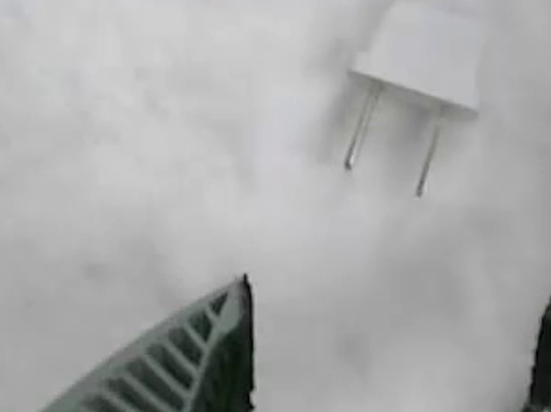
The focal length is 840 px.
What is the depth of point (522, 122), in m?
0.13
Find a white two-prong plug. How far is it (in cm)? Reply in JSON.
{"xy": [422, 54], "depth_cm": 13.1}
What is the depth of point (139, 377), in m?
0.11
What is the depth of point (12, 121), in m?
0.15
